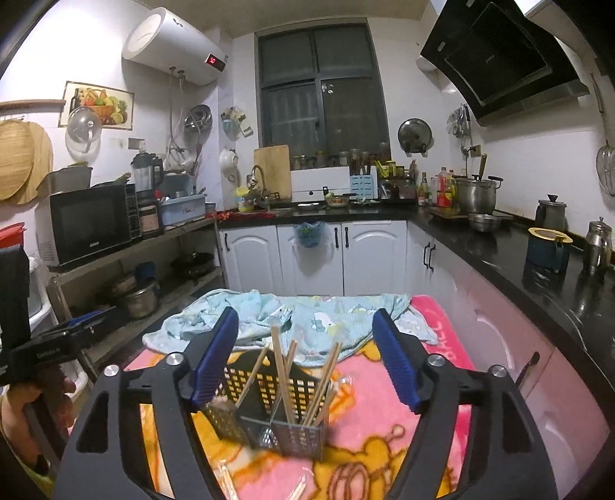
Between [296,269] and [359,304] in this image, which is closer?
[359,304]

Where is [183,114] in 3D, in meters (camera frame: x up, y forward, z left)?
(1.138, 1.511, 1.008)

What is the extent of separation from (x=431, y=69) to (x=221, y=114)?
184.6 centimetres

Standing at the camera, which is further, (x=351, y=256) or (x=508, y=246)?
(x=351, y=256)

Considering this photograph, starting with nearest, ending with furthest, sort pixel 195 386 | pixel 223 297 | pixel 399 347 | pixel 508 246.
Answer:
1. pixel 195 386
2. pixel 399 347
3. pixel 508 246
4. pixel 223 297

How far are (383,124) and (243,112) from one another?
126.5 centimetres

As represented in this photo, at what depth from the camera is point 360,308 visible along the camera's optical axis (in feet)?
2.139

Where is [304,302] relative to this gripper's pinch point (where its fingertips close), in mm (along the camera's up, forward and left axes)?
(-118, 593, 5)

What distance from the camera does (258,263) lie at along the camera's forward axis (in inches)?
63.02

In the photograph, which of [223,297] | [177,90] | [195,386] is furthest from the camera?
[177,90]

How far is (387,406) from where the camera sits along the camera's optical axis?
1.077 feet

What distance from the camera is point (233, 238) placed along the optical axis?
1.589 metres

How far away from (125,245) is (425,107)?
228.0 cm

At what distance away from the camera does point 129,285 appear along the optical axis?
91.5cm

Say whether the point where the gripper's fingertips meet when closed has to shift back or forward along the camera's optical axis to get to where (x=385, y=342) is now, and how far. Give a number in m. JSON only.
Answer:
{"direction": "back", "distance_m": 0.025}

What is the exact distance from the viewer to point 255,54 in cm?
167.6

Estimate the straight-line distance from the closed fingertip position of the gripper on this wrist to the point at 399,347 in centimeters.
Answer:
5.5

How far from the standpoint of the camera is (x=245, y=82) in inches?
69.29

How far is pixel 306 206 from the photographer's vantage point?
182.1 cm

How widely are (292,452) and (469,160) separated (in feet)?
6.051

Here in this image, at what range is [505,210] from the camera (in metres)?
0.951

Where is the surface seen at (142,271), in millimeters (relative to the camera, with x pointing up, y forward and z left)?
(-103, 1064, 887)

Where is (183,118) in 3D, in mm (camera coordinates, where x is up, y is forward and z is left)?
(1105, 1519, 1005)

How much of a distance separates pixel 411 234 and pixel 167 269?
1.642m

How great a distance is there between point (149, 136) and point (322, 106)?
147.1 centimetres

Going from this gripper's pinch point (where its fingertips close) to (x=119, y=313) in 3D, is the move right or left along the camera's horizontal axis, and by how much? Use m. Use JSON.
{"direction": "left", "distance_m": 0.163}

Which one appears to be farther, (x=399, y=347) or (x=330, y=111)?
(x=330, y=111)
